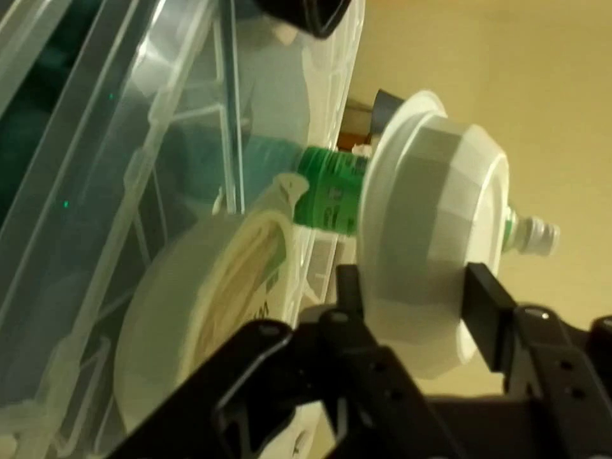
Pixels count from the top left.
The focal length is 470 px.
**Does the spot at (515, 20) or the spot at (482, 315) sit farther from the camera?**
the spot at (515, 20)

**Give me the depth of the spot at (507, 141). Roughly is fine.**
2.0 m

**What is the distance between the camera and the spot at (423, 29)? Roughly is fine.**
2.2 m

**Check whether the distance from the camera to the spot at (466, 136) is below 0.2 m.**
yes

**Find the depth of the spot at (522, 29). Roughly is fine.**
2.1 m

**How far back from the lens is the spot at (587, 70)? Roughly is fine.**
2.0 m

